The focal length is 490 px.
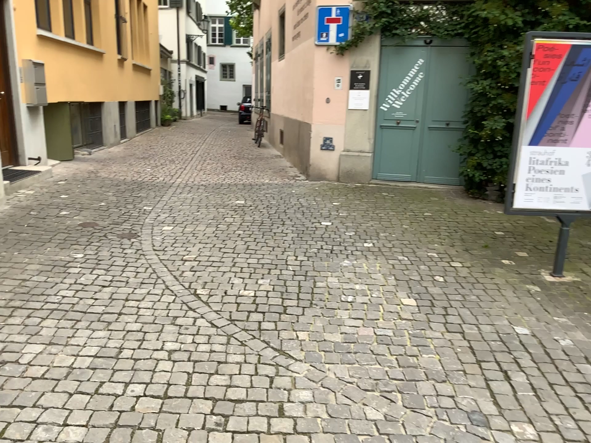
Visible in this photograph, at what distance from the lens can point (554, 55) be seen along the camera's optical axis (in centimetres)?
368

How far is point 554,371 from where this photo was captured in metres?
2.77

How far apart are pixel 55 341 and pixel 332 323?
1650mm

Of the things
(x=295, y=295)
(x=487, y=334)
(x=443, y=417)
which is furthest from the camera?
(x=295, y=295)

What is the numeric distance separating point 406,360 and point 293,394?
757 mm

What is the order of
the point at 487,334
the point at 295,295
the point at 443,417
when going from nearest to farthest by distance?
the point at 443,417, the point at 487,334, the point at 295,295

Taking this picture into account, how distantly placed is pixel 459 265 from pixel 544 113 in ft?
4.62

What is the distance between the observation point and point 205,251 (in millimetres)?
4465

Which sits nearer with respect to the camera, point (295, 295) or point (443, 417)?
point (443, 417)

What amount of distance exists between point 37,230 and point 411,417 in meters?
3.87

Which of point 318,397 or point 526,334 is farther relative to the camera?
point 526,334

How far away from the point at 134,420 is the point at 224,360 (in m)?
0.64

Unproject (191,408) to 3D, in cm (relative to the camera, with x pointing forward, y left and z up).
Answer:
(227, 46, -86)

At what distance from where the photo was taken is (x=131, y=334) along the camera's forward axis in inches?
114

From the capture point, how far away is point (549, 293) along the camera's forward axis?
383cm

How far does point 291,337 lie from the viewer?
3006mm

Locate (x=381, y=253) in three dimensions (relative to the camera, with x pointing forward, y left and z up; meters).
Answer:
(4.53, -0.83, -0.30)

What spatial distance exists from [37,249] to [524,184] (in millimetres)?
4070

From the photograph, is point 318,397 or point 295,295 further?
point 295,295

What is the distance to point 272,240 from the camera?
4.84m

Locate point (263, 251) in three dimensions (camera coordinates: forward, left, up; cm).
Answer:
(451, 25, -27)

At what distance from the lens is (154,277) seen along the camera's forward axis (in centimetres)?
382

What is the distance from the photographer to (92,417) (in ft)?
7.05
